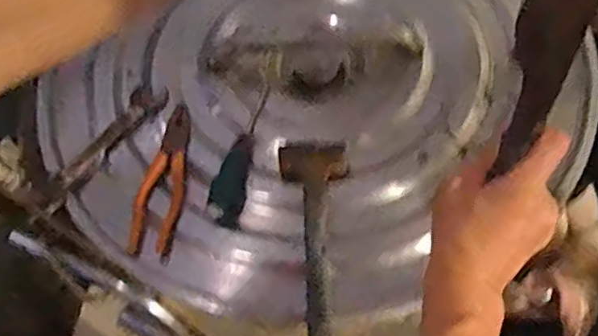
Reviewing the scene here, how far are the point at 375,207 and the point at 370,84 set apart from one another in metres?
0.187

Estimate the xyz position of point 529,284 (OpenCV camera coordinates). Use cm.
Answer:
(25.8, 13.1, 68.6)

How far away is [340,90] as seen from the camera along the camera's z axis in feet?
2.692

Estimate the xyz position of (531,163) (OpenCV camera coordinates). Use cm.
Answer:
(16.7, -0.3, 43.7)

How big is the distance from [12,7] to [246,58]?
1.763ft

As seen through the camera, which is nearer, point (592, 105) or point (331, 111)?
point (592, 105)

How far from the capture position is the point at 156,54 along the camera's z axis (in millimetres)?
851

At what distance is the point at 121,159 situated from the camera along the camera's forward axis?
785 mm

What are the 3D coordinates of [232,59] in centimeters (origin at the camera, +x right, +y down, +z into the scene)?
(-8.6, -13.9, 80.0)

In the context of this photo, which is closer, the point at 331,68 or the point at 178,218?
the point at 178,218

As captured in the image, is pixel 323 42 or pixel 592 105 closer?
pixel 592 105

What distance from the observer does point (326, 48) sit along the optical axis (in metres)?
0.817

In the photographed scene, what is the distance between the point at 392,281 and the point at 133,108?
376mm

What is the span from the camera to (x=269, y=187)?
0.737 metres

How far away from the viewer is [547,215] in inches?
17.50

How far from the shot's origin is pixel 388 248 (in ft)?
2.308

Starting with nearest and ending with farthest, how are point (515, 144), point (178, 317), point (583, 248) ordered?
point (515, 144) < point (583, 248) < point (178, 317)

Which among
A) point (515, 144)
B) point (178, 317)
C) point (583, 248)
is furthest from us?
point (178, 317)

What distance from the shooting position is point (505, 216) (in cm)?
44.4

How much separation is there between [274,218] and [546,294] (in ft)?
1.037

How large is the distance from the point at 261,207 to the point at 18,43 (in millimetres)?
458

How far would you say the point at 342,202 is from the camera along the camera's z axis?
0.707m

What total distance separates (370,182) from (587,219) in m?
0.251
